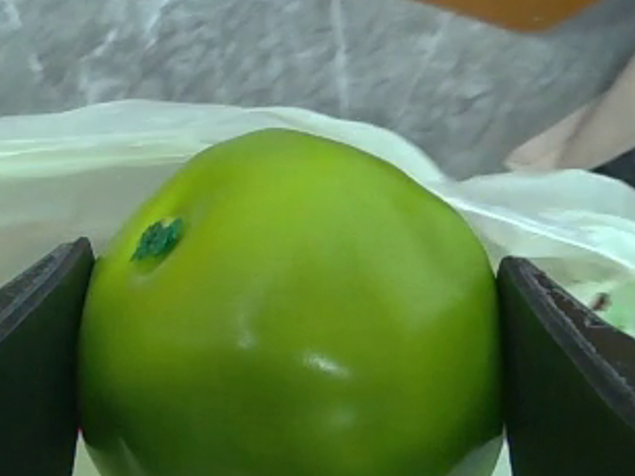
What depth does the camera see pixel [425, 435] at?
About 12 centimetres.
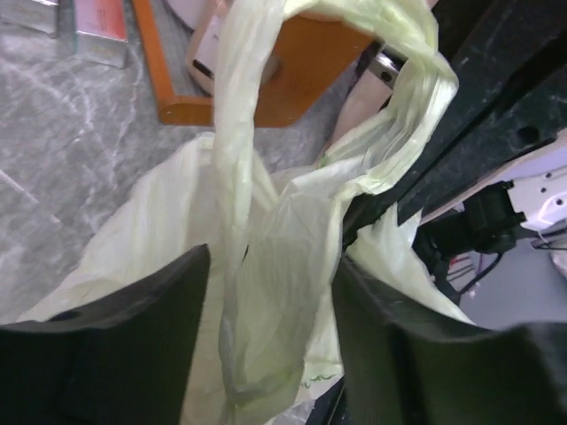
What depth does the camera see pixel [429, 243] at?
About 55 centimetres.
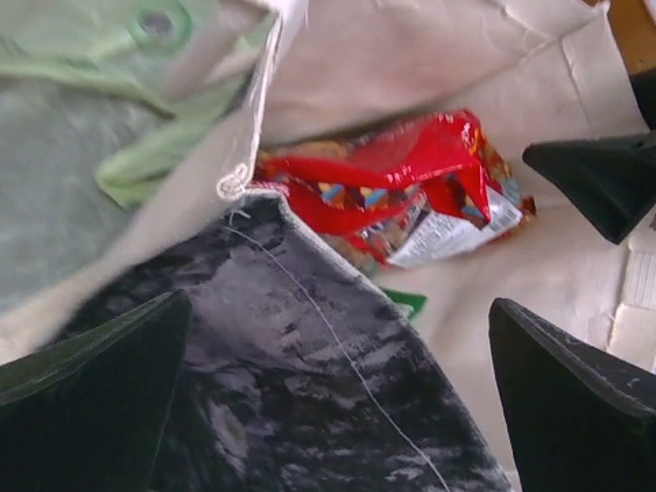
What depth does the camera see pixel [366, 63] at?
About 35 centimetres.
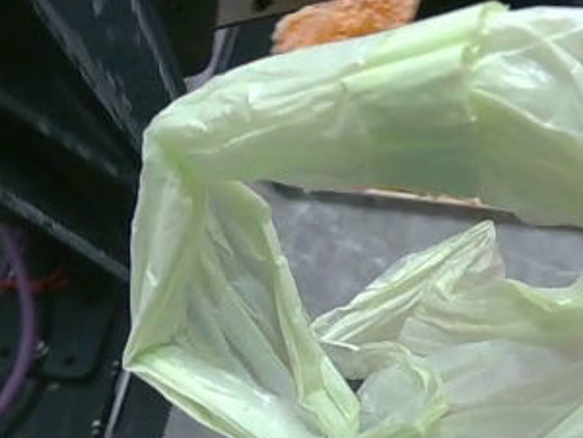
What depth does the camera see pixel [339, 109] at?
About 9 centimetres.
